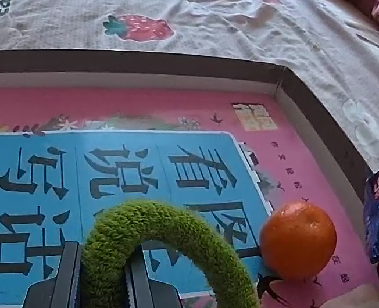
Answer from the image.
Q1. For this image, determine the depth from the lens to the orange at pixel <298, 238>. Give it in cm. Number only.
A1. 16.3

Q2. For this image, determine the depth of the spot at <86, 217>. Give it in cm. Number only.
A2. 17.3

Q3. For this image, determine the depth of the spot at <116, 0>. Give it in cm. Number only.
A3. 37.5

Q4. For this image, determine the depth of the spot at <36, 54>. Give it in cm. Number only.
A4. 22.6

